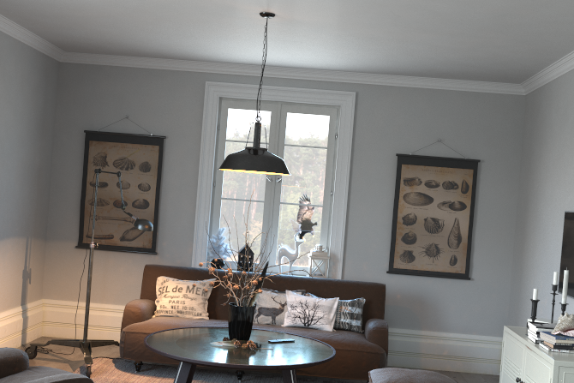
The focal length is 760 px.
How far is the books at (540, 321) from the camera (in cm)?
503.1
